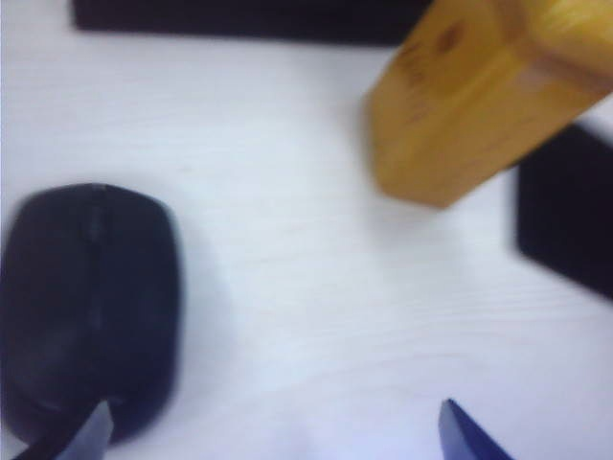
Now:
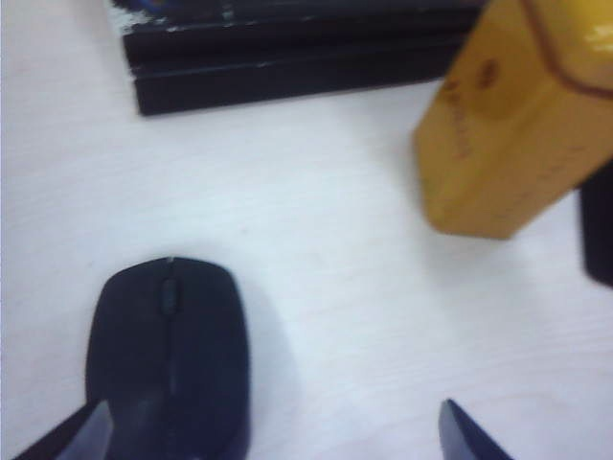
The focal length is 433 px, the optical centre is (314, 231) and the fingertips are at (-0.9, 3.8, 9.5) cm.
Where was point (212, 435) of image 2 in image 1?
[136, 373]
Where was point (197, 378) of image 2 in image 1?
[124, 313]
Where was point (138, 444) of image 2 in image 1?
[52, 378]
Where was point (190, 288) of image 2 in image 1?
[120, 219]
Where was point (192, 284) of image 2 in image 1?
[123, 214]
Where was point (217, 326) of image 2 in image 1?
[150, 261]
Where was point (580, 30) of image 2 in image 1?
[549, 0]
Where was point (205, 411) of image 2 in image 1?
[131, 348]
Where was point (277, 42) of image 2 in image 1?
out of view
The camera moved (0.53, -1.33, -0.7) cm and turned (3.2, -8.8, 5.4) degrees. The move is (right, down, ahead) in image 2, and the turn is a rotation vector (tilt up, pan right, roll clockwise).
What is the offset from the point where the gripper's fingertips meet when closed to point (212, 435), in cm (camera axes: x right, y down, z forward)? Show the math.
In image 1: (136, 373)
Lens distortion: small
With the camera's turn undone = (136, 373) rotated by (-3.2, 8.8, -5.4) degrees = (221, 406)
Parallax in y = 406 - 435 = -29 px
Pixels from centre = 406 - 231 = 175 px
Depth = (focal length * move down - pixels from centre * move ahead) / parallax = (433 * (-1.33) - 175 * (-0.7)) / (-29) = (-575.89 - (-122.5)) / (-29) = -453.39 / (-29) = 15.6 cm
Right of the camera = (x - centre x) * depth / focal length = (212 - 314) * 15.6 / 433 = -3.7 cm
Down from the camera = (y - centre y) * depth / focal length = (435 - 231) * 15.6 / 433 = 7.3 cm
From the fingertips = (right, down, depth) - fingertips = (-3.7, 7.3, 15.6) - (-0.9, 3.8, 9.5) = (-2.8, 3.5, 6.1) cm
Between the fingers? no
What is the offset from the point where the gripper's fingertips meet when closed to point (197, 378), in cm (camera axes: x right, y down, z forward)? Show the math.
In image 1: (124, 313)
Lens distortion: small
With the camera's turn undone = (124, 313) rotated by (-3.2, 8.8, -5.4) degrees = (206, 347)
Parallax in y = 347 - 378 = -31 px
Pixels from centre = 347 - 231 = 116 px
Depth = (focal length * move down - pixels from centre * move ahead) / parallax = (433 * (-1.33) - 116 * (-0.7)) / (-31) = (-575.89 - (-81.2)) / (-31) = -494.69 / (-31) = 16.0 cm
Right of the camera = (x - centre x) * depth / focal length = (197 - 314) * 16.0 / 433 = -4.3 cm
Down from the camera = (y - centre y) * depth / focal length = (378 - 231) * 16.0 / 433 = 5.4 cm
From the fingertips = (right, down, depth) - fingertips = (-4.3, 5.4, 16.0) - (-0.9, 3.8, 9.5) = (-3.4, 1.6, 6.5) cm
Between the fingers? no
